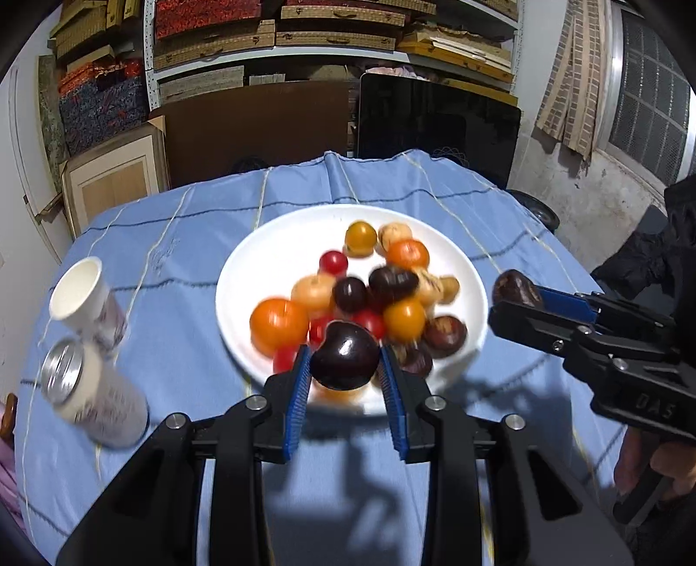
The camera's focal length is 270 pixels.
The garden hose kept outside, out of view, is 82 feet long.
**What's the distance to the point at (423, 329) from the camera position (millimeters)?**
213

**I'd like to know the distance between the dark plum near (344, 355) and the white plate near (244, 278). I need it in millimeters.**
179

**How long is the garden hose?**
The garden hose is 82 feet long.

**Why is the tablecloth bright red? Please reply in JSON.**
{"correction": "The tablecloth is not red; it is blue with thin lines across it."}

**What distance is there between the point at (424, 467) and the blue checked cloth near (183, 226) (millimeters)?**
429

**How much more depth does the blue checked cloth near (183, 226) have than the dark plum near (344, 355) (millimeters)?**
243

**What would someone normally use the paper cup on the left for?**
It is normally used for holding a drink.

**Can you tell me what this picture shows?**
A black gripper with blue pads holds a shiny dark round item over a plate of mixed fruit on a cloth-covered table, with a cup and a can to the left and shelves of boxes behind.

